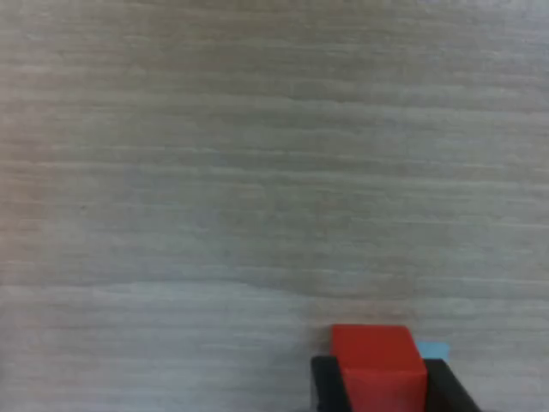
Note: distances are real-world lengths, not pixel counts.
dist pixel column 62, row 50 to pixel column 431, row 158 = 110mm
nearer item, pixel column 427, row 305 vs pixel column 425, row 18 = pixel column 425, row 18
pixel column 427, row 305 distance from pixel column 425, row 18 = 88mm
